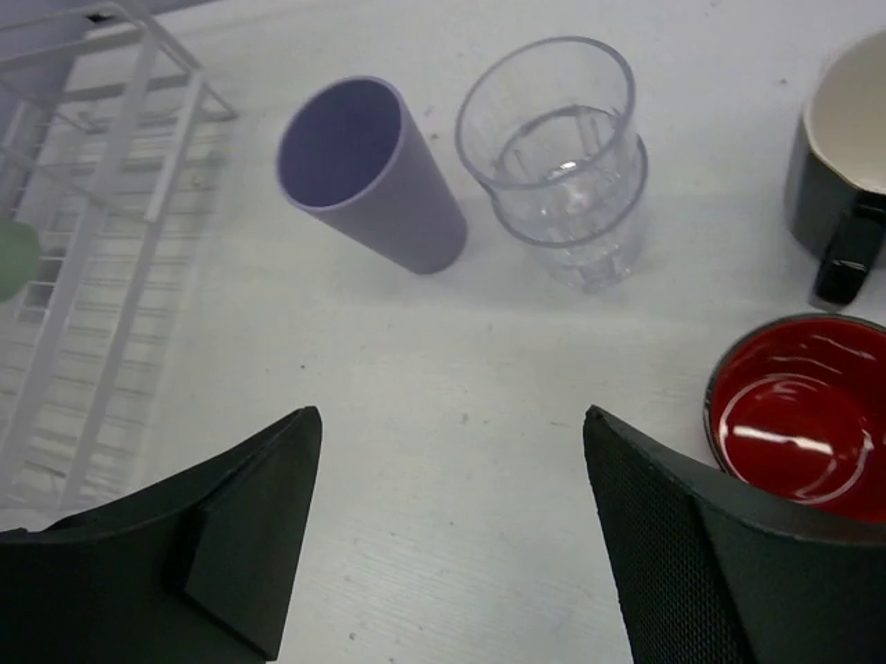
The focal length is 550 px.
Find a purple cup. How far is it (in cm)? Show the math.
Position in the image: (355, 162)
Edges: (316, 94), (411, 270)
Apparent size = sqrt((411 - 316)^2 + (270 - 94)^2) = 200 px
Physical size: about 13.0 cm
Distance from the camera = focal length * physical size / apparent size = 550 * 13.0 / 200 = 35.8 cm
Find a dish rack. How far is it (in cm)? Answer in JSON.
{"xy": [65, 422], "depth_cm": 51.8}
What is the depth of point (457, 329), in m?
0.387
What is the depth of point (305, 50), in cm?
53.6
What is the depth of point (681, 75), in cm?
37.5
